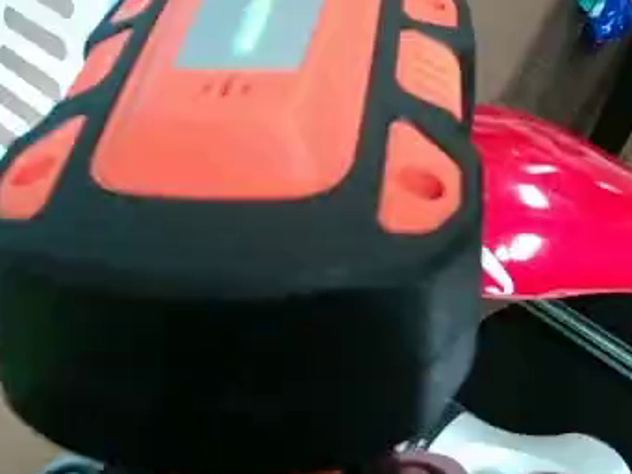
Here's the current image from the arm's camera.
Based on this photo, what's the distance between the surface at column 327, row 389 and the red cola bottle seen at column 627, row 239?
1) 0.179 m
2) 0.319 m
1)
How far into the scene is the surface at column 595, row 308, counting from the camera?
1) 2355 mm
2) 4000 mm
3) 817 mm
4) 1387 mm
4)
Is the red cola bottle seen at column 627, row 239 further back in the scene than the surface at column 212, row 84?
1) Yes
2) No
1)
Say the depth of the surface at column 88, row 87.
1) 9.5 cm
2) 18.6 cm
1)
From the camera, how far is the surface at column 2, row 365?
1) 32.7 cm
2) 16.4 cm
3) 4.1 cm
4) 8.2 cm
4)
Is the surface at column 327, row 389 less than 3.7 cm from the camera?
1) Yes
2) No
2)
